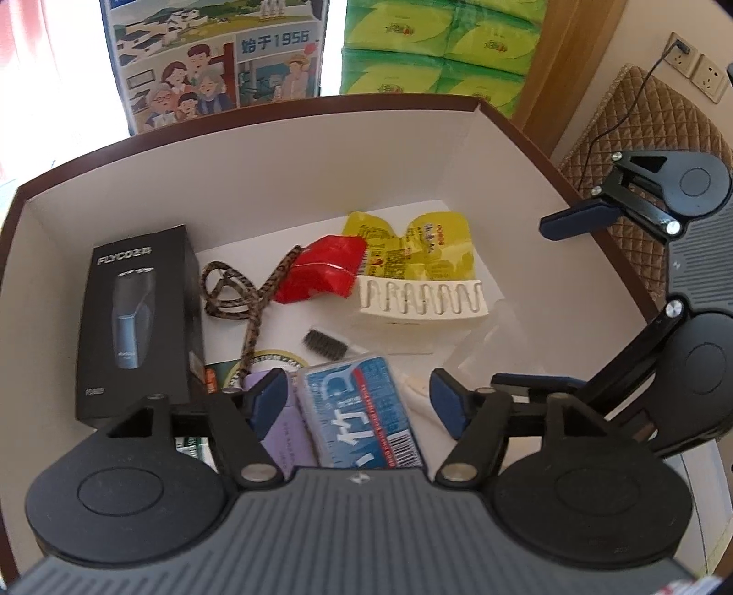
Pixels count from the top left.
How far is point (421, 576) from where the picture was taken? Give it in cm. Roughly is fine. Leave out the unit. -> 4
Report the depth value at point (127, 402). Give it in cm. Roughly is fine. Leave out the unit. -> 15
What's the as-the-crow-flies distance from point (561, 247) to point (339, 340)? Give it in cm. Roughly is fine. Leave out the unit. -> 16
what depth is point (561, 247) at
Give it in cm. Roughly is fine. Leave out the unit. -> 20
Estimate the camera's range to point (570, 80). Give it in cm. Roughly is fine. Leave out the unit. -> 57
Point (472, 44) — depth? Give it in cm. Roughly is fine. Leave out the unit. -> 32
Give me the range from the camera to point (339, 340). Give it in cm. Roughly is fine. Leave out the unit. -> 22
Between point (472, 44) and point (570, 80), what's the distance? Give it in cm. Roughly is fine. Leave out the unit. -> 47
